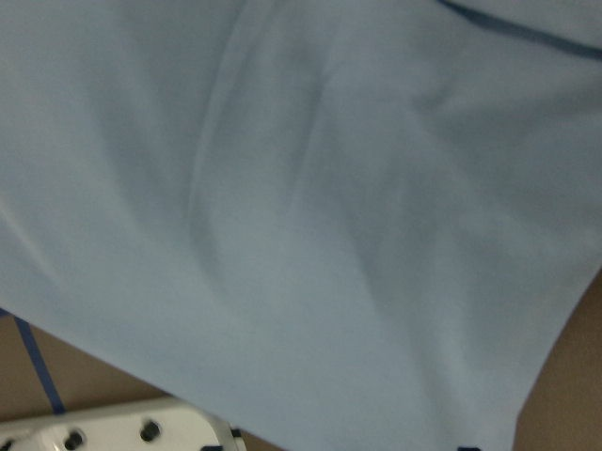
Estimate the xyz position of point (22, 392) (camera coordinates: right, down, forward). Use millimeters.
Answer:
(-199, 120, 308)

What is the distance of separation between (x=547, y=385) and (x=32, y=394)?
32.7 centimetres

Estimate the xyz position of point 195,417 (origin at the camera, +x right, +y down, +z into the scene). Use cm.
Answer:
(-6.6, 12.0, 26.8)

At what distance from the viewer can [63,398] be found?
29.8 cm

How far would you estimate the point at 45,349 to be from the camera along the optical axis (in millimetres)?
293

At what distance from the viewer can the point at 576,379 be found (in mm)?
206

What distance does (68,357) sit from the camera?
28.9cm

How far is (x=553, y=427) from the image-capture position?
21.3cm

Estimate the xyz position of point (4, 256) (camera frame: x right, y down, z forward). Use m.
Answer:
(-0.192, 0.021, 0.280)

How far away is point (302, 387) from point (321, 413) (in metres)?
0.018

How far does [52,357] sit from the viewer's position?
293mm

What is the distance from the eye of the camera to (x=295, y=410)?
0.247 m

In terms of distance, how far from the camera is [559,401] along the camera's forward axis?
0.210 meters

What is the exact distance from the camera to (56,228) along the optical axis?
0.867ft
